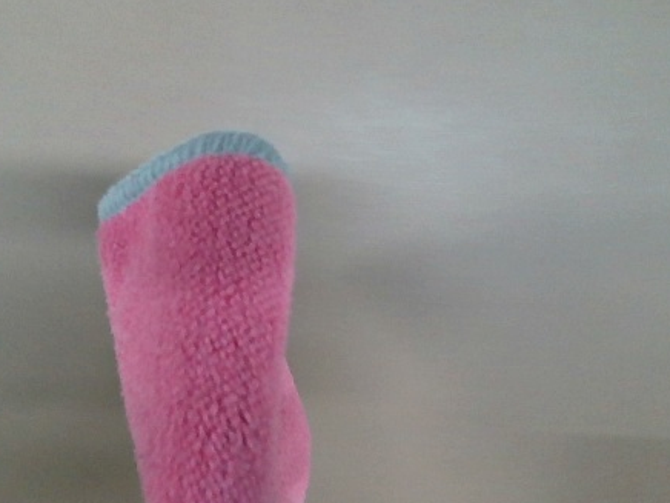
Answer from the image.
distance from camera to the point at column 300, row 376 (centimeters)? It's roughly 30.7cm from the lens.
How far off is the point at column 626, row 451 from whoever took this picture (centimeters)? Its depth is about 32.6cm.
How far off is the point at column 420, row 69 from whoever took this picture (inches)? About 11.5in from the camera.
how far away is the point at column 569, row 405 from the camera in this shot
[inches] 12.6in or so.
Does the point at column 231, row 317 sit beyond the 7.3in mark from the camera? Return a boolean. false
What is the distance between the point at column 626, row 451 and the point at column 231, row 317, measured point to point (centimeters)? About 29.6cm, straight-line.
